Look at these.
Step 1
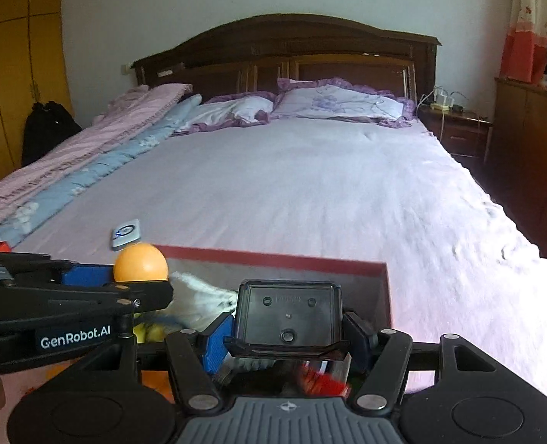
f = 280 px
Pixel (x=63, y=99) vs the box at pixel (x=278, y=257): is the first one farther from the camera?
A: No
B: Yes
B
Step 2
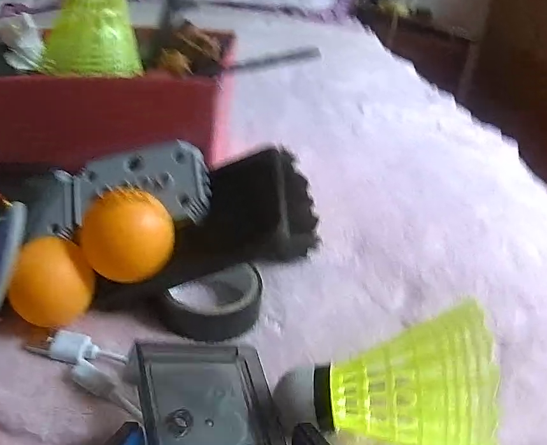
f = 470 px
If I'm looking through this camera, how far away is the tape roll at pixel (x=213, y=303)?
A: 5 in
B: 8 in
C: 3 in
B
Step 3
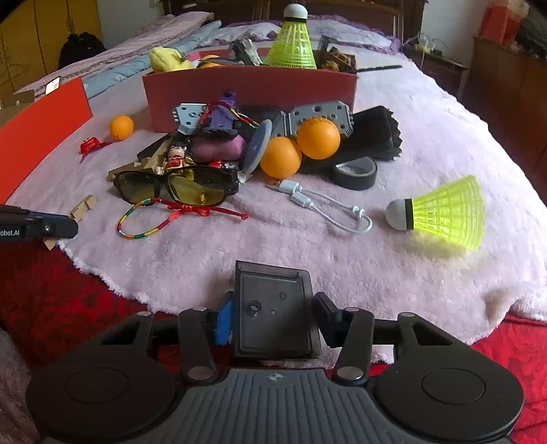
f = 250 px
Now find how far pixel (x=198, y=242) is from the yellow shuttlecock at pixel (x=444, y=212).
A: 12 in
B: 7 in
B
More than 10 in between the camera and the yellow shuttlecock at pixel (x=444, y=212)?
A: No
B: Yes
A
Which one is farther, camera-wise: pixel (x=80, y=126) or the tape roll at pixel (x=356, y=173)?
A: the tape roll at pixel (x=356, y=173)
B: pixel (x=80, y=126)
B
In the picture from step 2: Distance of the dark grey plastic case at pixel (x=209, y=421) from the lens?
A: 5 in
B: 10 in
A
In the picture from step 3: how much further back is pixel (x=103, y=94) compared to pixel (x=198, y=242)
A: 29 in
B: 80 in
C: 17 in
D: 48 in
C
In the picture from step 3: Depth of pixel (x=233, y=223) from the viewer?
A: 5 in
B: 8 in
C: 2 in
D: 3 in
B
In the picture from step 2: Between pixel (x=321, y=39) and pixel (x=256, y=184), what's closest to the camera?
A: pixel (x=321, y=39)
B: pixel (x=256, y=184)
B
